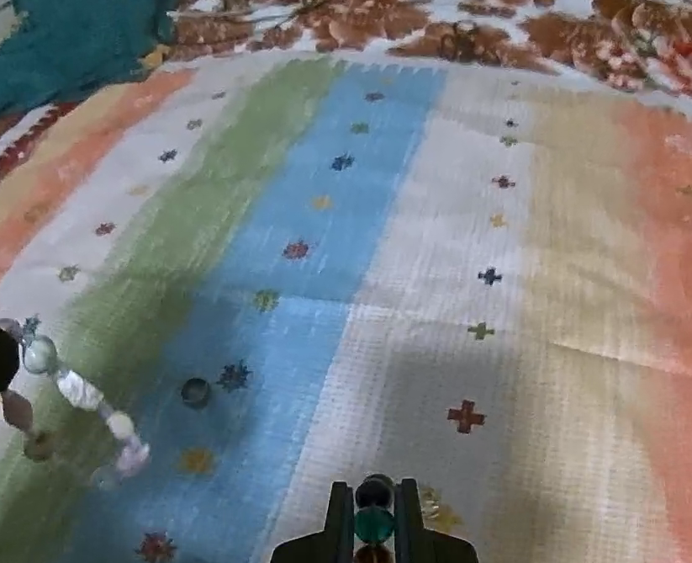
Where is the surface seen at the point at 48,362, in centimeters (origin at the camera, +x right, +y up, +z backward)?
(-8.6, -1.9, -13.0)

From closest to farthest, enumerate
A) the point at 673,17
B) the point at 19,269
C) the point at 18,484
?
the point at 18,484
the point at 19,269
the point at 673,17

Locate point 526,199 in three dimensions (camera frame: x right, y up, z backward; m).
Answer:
(0.143, 0.069, -0.397)

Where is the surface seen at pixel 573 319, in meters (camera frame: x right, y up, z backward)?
(0.144, -0.021, -0.307)

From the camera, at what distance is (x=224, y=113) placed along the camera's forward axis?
554mm

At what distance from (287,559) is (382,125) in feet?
1.508

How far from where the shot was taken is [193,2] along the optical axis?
2.728 ft

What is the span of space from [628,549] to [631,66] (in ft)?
2.024

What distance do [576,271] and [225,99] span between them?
437 millimetres

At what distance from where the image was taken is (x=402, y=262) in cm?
35.9

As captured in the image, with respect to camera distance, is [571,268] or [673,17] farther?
[673,17]

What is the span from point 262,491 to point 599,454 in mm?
183

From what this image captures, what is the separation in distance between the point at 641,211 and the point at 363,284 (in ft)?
0.801

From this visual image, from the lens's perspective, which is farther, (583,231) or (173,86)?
(173,86)

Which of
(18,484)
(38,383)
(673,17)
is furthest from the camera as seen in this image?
(673,17)

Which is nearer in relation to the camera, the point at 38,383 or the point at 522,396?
the point at 522,396

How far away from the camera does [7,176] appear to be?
22.12 inches

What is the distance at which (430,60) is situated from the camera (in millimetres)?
613

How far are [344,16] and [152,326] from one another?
59.1 centimetres

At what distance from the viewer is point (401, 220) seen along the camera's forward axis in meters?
0.392

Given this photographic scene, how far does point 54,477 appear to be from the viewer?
0.264m

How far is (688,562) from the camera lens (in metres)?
0.192

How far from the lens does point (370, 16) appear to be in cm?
71.3
